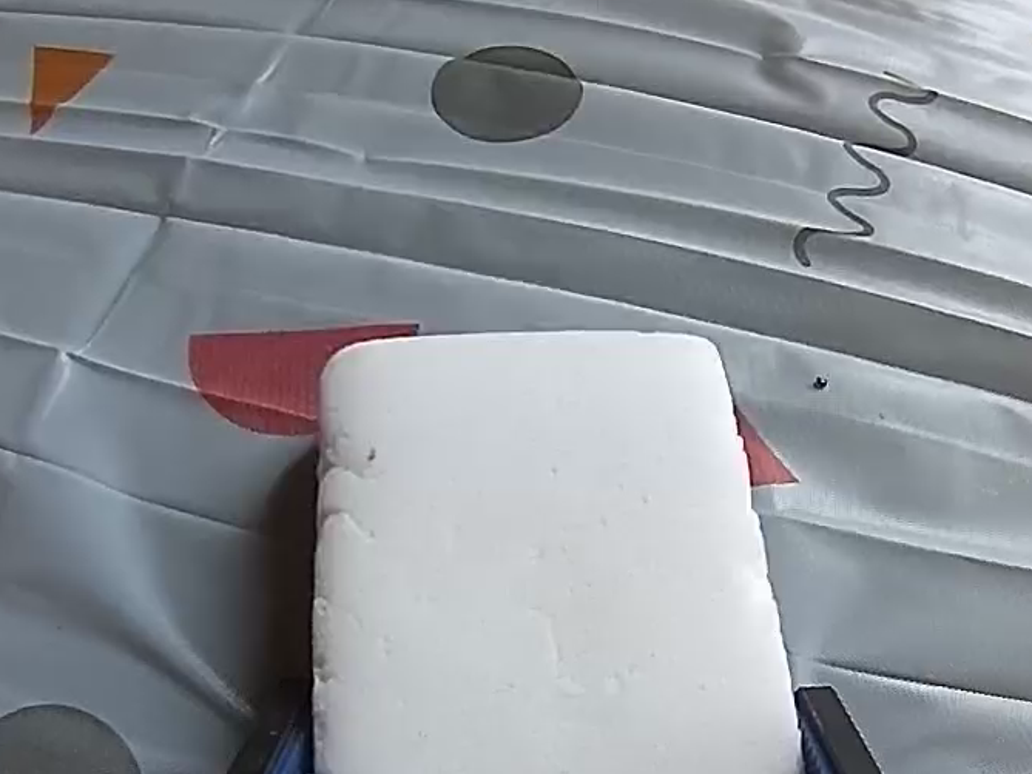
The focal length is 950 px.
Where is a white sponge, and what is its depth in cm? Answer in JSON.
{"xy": [551, 705], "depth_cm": 10.5}
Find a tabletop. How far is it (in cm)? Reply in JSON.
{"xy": [1023, 242], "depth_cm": 16.8}
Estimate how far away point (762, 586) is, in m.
0.114
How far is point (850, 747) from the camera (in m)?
0.101
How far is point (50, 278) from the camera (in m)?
0.154
